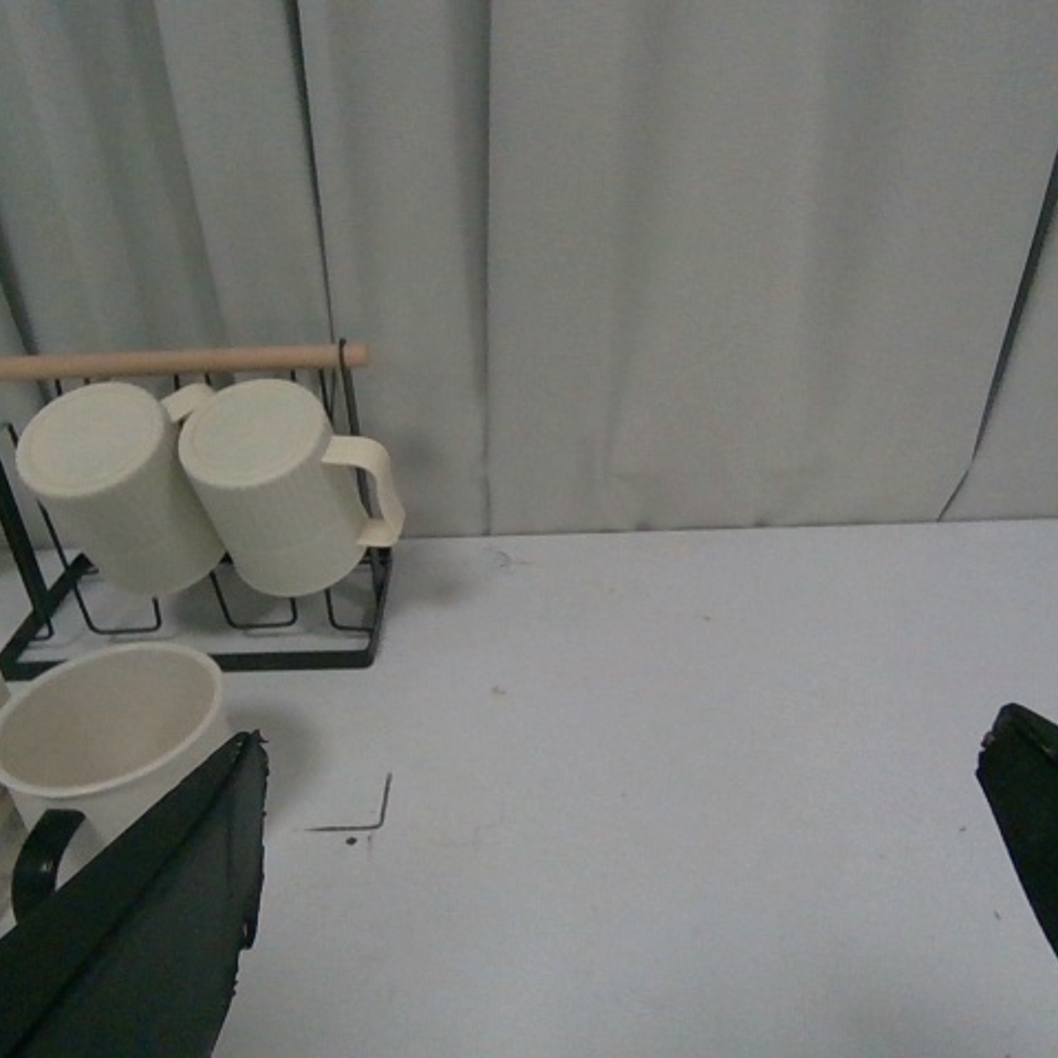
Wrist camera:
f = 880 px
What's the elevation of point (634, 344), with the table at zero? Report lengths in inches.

about 6 inches

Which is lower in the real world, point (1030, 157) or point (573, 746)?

point (573, 746)

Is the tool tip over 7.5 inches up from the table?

yes

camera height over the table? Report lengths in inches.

about 13 inches

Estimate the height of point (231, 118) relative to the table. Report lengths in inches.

about 12 inches

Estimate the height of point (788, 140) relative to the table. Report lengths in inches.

about 11 inches

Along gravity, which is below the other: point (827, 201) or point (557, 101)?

point (827, 201)

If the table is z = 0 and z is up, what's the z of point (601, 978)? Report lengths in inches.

about 0 inches

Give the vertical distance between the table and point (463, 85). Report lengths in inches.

about 12 inches

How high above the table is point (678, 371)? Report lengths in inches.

about 5 inches

